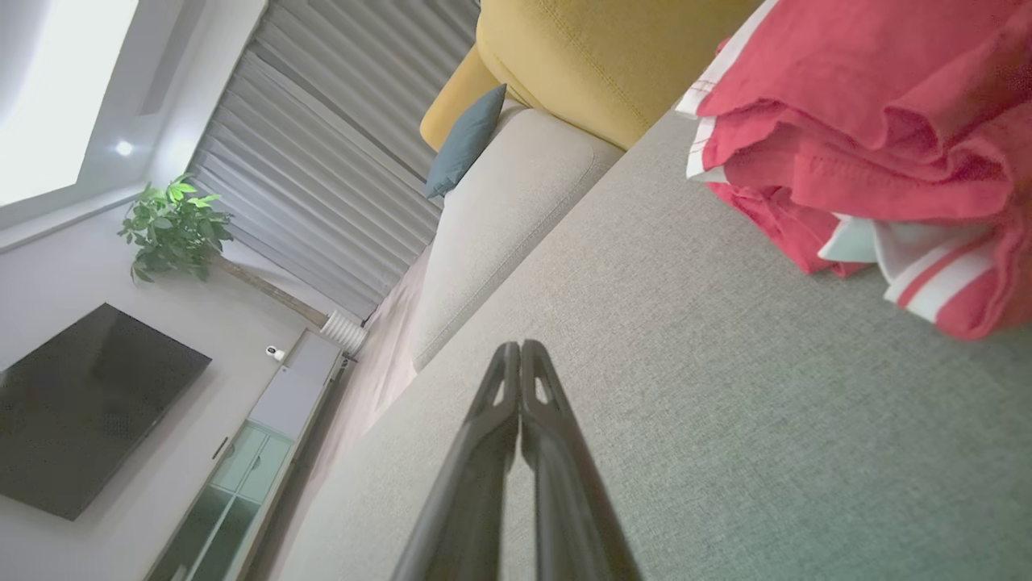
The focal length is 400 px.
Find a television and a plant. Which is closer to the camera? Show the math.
Television: pixel (89, 404), depth ~ 203.0 cm
Plant: pixel (173, 228), depth ~ 289.8 cm
Compare the depths: 203.0 < 289.8
Closer: television
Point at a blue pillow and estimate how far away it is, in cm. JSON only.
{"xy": [467, 141], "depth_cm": 165.1}
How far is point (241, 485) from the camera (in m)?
2.061
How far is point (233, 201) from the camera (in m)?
3.646
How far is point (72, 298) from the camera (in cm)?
239.5
